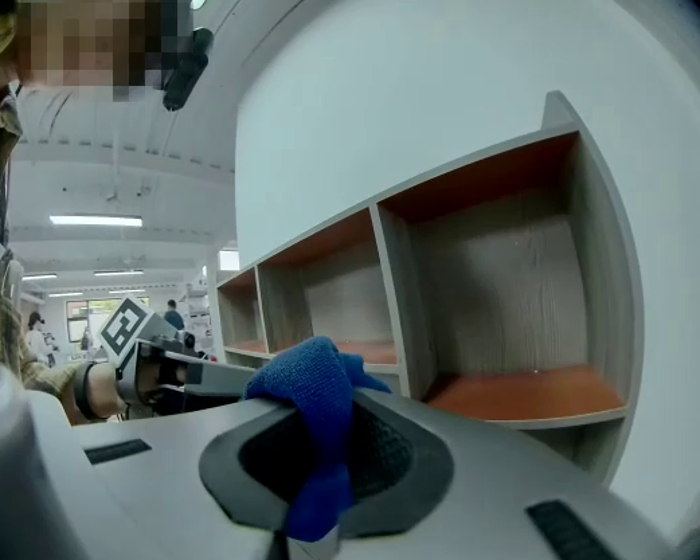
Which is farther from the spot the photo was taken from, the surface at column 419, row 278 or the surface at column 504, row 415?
surface at column 419, row 278

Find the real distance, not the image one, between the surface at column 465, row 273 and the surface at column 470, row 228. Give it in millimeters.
71

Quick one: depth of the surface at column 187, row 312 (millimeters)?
3354

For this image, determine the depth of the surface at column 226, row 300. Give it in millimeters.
624

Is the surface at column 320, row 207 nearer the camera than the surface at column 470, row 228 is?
No.

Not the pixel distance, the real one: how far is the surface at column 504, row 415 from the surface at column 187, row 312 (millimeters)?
4727

